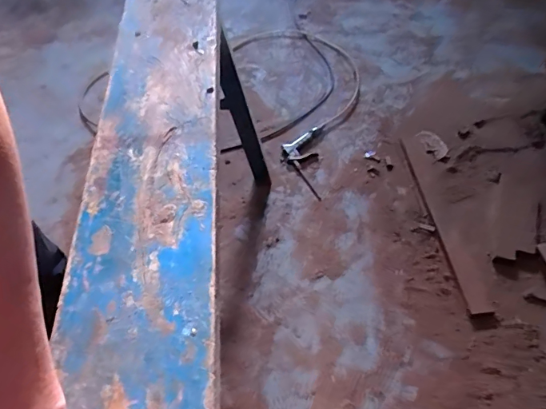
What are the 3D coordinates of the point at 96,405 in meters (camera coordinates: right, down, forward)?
(-0.141, 0.161, 0.355)

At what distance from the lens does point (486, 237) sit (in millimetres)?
1017

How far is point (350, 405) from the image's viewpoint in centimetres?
81.8

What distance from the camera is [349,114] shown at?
1248mm

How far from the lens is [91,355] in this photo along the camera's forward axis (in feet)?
1.25

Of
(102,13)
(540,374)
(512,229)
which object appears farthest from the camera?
(102,13)

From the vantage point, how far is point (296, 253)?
1003 millimetres

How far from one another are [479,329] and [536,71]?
816 millimetres

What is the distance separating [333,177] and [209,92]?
597mm

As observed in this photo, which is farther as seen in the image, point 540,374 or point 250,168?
point 250,168

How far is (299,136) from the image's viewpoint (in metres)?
1.15

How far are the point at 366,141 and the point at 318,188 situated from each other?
0.22 metres

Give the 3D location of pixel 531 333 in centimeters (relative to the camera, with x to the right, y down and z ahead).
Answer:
(51.6, 25.8, 89.6)

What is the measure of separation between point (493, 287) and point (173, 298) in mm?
796

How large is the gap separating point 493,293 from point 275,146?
605 mm

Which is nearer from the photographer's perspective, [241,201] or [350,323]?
[350,323]

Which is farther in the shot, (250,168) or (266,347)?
(250,168)

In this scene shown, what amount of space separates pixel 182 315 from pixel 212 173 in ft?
0.53

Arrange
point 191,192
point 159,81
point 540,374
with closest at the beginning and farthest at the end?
point 191,192, point 159,81, point 540,374

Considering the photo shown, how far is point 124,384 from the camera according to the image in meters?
0.37

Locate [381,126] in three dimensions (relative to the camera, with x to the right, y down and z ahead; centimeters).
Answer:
(29.7, -21.3, 121.9)

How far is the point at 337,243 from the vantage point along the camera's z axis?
3.346 ft

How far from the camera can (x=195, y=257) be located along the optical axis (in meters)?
0.43
